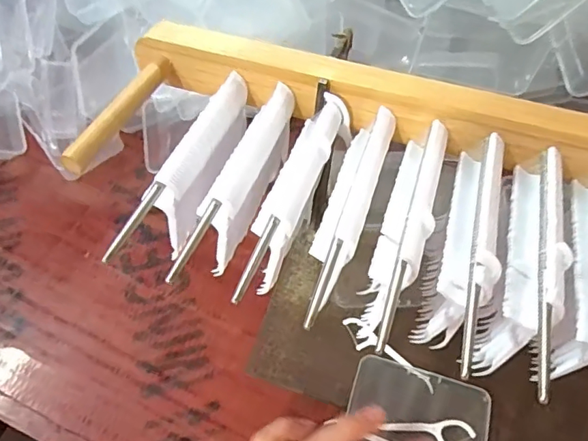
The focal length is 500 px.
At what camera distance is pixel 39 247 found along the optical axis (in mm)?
392

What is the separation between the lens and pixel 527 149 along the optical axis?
0.254m

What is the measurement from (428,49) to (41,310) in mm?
361

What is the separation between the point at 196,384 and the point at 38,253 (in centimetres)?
16.6

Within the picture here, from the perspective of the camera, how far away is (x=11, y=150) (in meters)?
0.434

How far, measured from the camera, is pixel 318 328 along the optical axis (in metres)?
0.351

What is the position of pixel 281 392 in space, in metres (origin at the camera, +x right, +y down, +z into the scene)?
(-0.008, 0.114, 0.333)

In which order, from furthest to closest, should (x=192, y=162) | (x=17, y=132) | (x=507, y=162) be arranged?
(x=17, y=132) → (x=507, y=162) → (x=192, y=162)

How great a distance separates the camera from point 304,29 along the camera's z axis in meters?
0.345

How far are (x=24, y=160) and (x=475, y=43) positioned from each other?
39.1cm

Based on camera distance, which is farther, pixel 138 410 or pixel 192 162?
pixel 138 410

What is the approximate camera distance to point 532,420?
32.4 cm

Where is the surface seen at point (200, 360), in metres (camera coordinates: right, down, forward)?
(-0.065, 0.097, 0.347)

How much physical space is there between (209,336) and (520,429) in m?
0.215

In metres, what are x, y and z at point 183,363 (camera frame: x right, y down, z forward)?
(-0.076, 0.099, 0.346)

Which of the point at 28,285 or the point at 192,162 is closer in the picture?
the point at 192,162

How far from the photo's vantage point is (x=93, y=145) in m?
0.235

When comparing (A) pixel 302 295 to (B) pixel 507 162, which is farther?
(A) pixel 302 295

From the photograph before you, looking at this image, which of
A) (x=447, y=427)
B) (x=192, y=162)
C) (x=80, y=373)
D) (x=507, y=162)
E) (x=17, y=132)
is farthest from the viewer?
(x=17, y=132)

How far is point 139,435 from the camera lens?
323mm

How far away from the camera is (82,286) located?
0.376 metres

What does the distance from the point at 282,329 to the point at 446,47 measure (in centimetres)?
26.0
